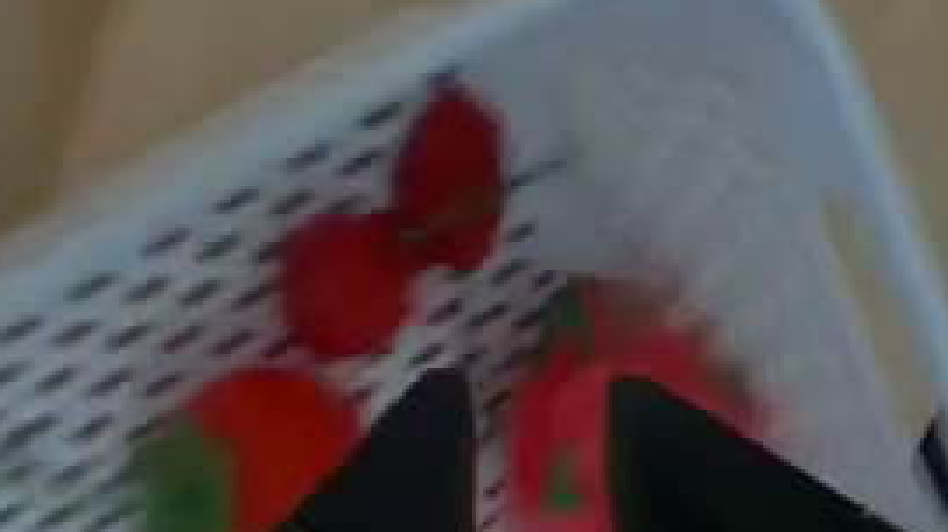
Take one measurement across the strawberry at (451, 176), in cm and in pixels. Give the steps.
Real span ≈ 2.0 cm
Edge pixels: (393, 176), (505, 176)
Apparent span = 505 - 393 = 112 px
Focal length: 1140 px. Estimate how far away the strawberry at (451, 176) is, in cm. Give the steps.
Distance from the camera = focal length * real span / apparent span = 1140 * 2.0 / 112 = 20.4 cm
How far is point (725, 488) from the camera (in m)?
0.079
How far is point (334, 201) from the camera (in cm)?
20.0
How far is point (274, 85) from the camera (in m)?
0.198
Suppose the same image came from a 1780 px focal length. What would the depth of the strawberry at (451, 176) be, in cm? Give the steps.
Distance from the camera = focal length * real span / apparent span = 1780 * 2.0 / 112 = 31.8 cm
